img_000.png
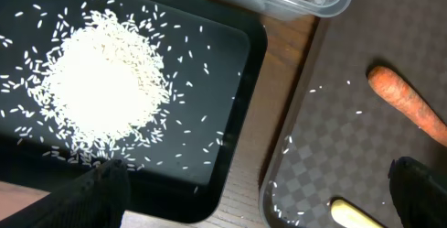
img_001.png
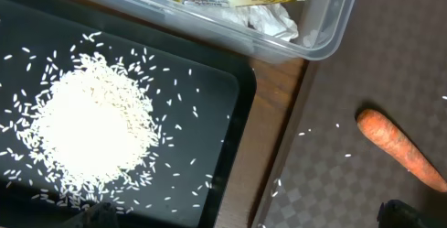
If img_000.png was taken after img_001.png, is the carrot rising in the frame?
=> yes
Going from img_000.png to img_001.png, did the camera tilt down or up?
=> up
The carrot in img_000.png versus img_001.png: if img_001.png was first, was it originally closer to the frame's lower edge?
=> yes
